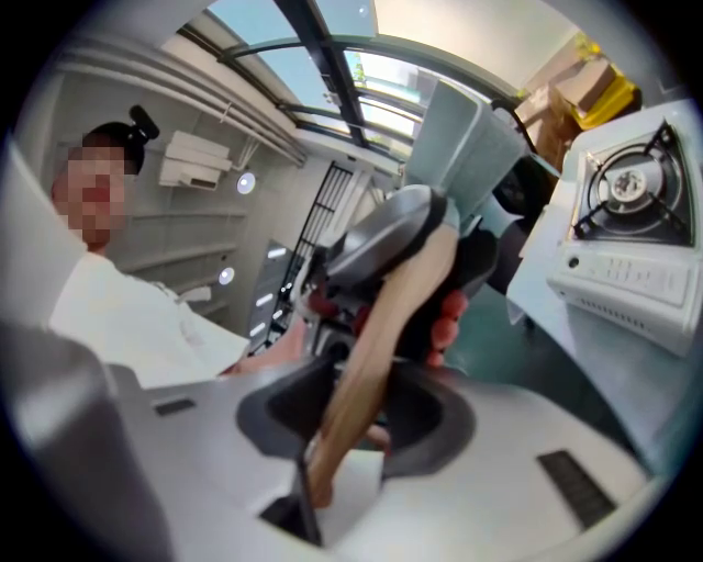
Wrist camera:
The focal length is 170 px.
**Question:** Of point (289, 238) and point (356, 194), which one is farther from the camera?
**Answer:** point (289, 238)

**Question:** How far apart are point (237, 145) and point (332, 173) in real space, point to point? Give it in meters. Leave out the unit.
**Answer:** 2.91

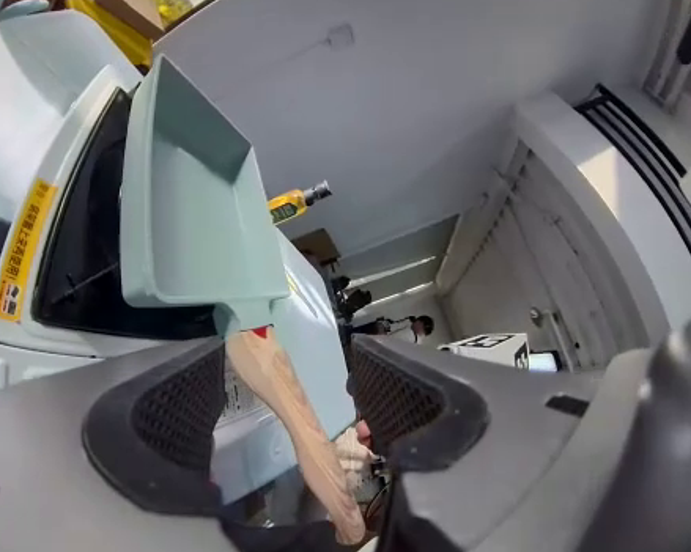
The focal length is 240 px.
**Question:** Of the wall located at (447, 62) and point (262, 230), which one is farther from the camera?
**Answer:** wall located at (447, 62)

**Question:** How far apart are the wall located at (447, 62) and point (449, 172) in real space, point to point? Give it in meters. Leave out the unit.
**Answer:** 0.92

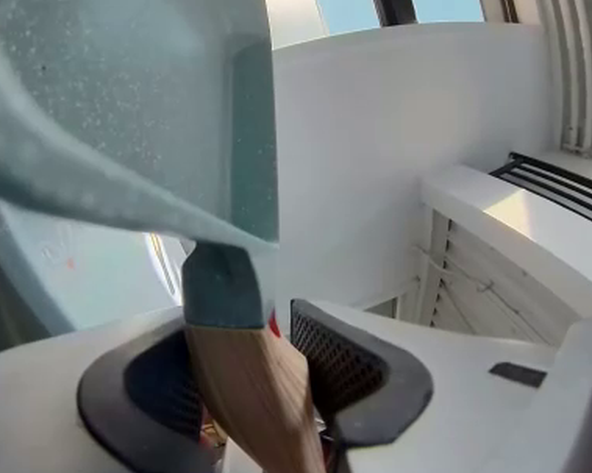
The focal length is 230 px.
**Question:** Of point (444, 283) and point (416, 69), which one is farther from the camera?
**Answer:** point (444, 283)

**Question:** How far apart are point (433, 180) and point (419, 16) in real space, point to point? Give it in meters. Leave out the unit.
**Answer:** 1.35

